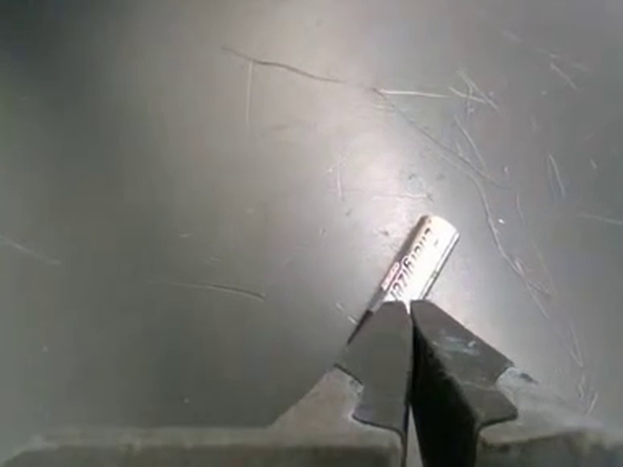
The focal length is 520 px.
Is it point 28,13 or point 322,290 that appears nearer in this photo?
point 322,290

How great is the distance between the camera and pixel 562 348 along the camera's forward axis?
16.2 cm

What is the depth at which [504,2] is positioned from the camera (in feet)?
0.650

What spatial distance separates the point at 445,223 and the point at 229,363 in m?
0.080

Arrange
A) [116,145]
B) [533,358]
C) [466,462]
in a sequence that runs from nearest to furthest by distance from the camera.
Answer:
[466,462], [533,358], [116,145]

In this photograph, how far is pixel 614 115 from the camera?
0.602ft

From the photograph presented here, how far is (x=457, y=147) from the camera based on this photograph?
0.181 m

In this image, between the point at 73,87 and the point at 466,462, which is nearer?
the point at 466,462

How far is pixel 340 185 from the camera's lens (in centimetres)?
17.9

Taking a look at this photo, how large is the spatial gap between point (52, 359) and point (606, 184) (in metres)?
0.192

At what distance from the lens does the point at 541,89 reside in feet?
0.614

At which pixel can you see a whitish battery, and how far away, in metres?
(420,256), 0.160 metres

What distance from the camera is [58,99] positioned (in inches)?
7.54

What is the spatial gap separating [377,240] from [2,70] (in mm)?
148

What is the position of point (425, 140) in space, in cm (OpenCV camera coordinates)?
(4.1, -3.3, 18.3)

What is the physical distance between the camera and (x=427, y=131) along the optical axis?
0.184m

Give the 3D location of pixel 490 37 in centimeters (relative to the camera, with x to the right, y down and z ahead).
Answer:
(6.8, -7.4, 19.3)

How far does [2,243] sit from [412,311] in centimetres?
14.4
